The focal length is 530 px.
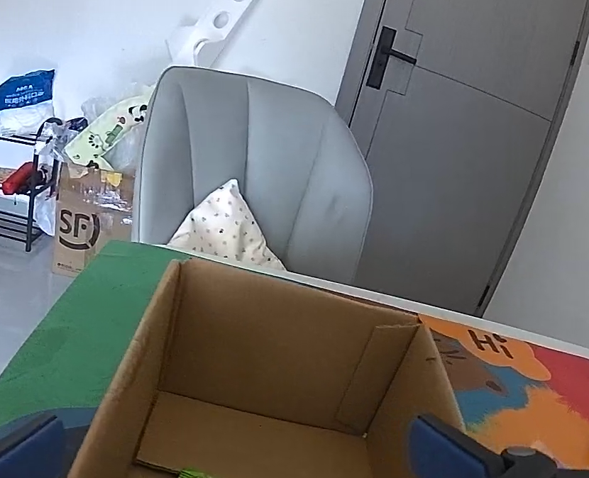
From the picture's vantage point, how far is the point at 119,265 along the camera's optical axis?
0.466 metres

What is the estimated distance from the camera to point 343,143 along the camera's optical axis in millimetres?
967

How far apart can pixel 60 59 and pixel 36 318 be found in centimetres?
97.0

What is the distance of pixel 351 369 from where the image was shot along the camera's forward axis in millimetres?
311

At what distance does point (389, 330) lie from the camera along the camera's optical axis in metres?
0.303

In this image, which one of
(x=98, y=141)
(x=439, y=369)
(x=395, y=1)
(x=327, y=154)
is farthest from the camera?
(x=395, y=1)

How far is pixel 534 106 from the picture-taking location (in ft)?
5.974

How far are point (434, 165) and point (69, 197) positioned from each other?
50.76 inches

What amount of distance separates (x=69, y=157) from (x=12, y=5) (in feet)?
2.475

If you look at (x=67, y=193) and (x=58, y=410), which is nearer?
(x=58, y=410)

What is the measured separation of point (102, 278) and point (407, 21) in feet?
5.316

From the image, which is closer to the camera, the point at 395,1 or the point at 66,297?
the point at 66,297

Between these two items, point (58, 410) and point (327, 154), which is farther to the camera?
point (327, 154)

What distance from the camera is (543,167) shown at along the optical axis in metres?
1.889

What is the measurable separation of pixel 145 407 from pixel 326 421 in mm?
123

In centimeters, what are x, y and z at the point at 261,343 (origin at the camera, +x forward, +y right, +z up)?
(30.4, -1.9, -6.1)

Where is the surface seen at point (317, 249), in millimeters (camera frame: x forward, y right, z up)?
(976, 42, -20)

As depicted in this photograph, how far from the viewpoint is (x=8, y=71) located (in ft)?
5.771

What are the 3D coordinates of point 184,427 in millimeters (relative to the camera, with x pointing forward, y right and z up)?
(291, -63, -110)

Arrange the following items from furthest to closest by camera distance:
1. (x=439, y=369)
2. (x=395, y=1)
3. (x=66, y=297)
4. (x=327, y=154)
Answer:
1. (x=395, y=1)
2. (x=327, y=154)
3. (x=66, y=297)
4. (x=439, y=369)

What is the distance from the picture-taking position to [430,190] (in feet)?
6.370

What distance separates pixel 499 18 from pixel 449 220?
2.614 feet

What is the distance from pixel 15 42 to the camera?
5.648ft
